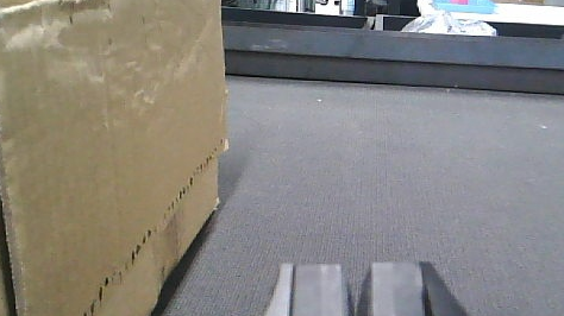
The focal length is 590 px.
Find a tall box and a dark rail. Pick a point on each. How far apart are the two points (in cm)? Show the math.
Tall box: pixel (105, 143), depth: about 27.7 cm
Dark rail: pixel (472, 58), depth: about 92.0 cm
Difference in the image plane: about 33.2 cm
Depth difference = 92.0 - 27.7 = 64.3 cm
Straight-line distance = sqrt(difference in the image plane^2 + depth difference^2) = sqrt(33.2^2 + 64.3^2) = 72.4 cm
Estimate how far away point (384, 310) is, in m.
0.094
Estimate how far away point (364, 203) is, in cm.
53.2
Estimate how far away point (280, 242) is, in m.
0.460
